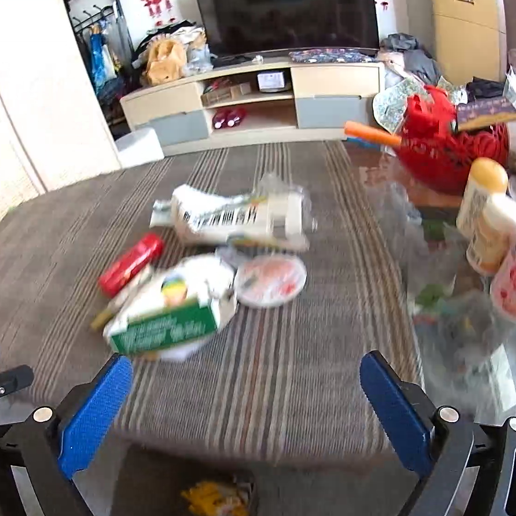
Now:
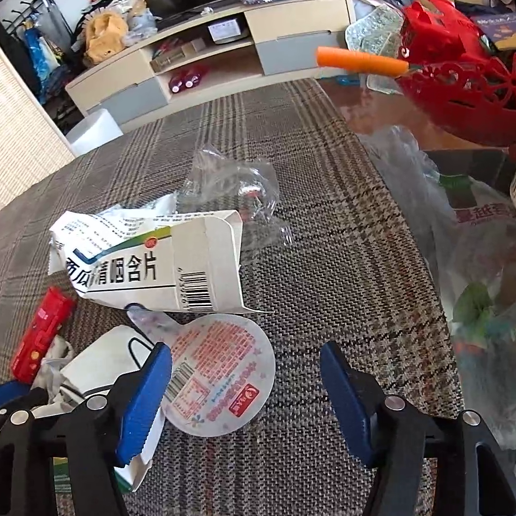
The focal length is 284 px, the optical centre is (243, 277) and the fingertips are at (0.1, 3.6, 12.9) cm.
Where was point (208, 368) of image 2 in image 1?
[268, 276]
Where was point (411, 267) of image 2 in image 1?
[381, 248]
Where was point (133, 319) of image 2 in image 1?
[218, 254]
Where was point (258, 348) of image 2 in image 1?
[297, 269]
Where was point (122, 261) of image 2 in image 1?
[232, 213]
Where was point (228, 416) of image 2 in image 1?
[277, 296]
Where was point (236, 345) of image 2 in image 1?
[284, 268]
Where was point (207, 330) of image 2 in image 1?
[267, 261]
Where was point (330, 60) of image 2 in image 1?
[353, 132]
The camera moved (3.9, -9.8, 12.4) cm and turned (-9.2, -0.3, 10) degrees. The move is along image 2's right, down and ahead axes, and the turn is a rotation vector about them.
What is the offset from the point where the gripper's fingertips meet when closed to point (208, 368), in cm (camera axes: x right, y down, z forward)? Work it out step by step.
Same point in image 1: (268, 276)
Lens distortion: small
Without the rotation = (268, 276) rotated by (9.2, 0.3, -10) degrees = (265, 226)
Disparity in y = 226 − 368 = -142 px
Pixels from centre = 226 − 277 = -51 px
Depth = (focal length × move down − pixels from centre × move ahead) ÷ disparity = (284 × (-9.8) − (-51) × 12.4) ÷ (-142) = (-2783.2 − (-632.4)) ÷ (-142) = -2150.8 ÷ (-142) = 15.1 cm
Right of the camera ≈ -1.9 cm
Down from the camera ≈ 5.0 cm
From the fingertips = (right, down, depth) − fingertips = (-1.9, 5.0, 15.1) − (0.1, 3.6, 12.9) = (-2.0, 1.4, 2.2) cm
Between the fingers? no
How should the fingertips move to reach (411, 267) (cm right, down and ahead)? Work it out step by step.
Same point in image 1: (381, 248)
Lens distortion: too large to triangulate
Depth by eye ≈ 15.2 cm
Right of the camera ≈ 10.3 cm
Down from the camera ≈ -0.6 cm
From the fingertips = (right, down, depth) − fingertips = (10.3, -0.6, 15.2) − (0.1, 3.6, 12.9) = (10.2, -4.2, 2.3) cm
Between the fingers? no
